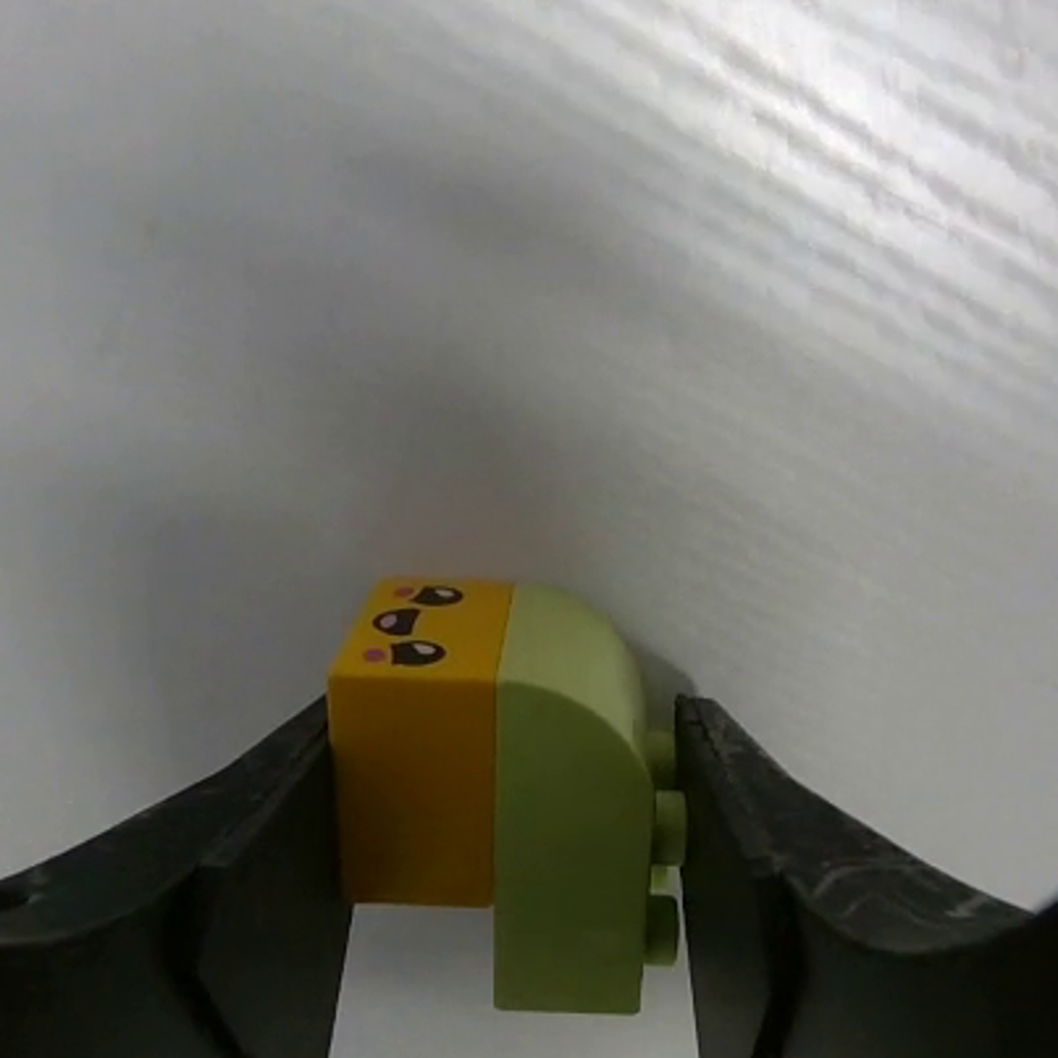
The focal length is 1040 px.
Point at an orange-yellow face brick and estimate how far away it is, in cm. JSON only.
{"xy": [410, 683], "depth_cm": 11.7}
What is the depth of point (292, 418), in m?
0.137
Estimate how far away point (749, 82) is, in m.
0.121
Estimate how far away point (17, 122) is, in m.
0.124
